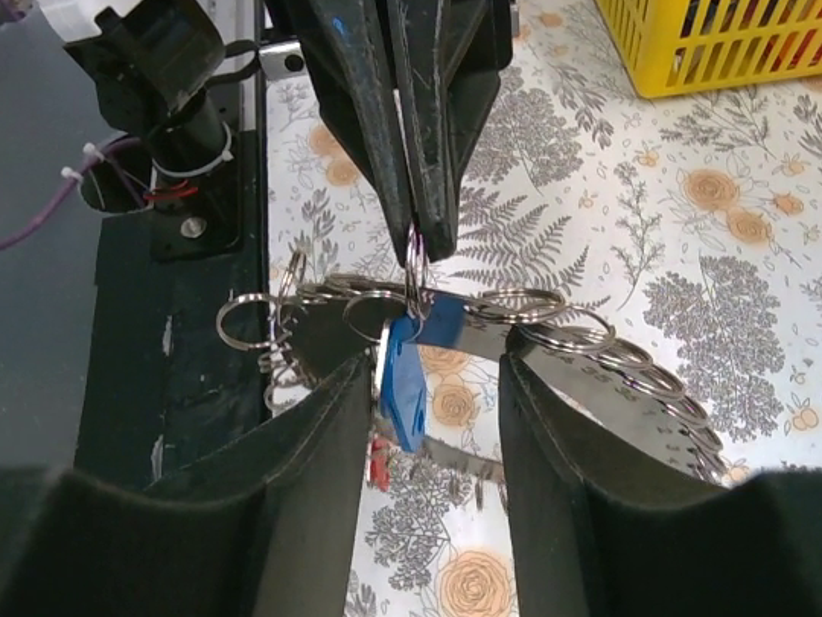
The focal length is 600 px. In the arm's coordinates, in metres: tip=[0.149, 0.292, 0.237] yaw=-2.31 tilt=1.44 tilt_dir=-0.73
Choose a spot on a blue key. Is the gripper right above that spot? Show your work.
Blue key: pixel (402, 384)
Where the gripper would land: (462, 539)
Offset right in the picture ≈ -0.009 m
Offset up in the picture ≈ 0.001 m
Picture right, in the arm's axes = (cos(yaw), sin(yaw)) = (cos(-2.31), sin(-2.31)) = (-0.674, -0.739)
Picture up, in the arm's axes = (-sin(yaw), cos(yaw)) = (0.739, -0.674)
Move = offset right × picture right + offset up × picture up = -0.009 × (-0.674, -0.739) + 0.001 × (0.739, -0.674) = (0.007, 0.006) m
New position = tip + move = (0.149, 0.292) + (0.007, 0.006) = (0.156, 0.298) m
Distance to move = √(0.007² + 0.006²) = 0.009 m
Lined up (within 0.02 m)? 0.009 < 0.02, so yes
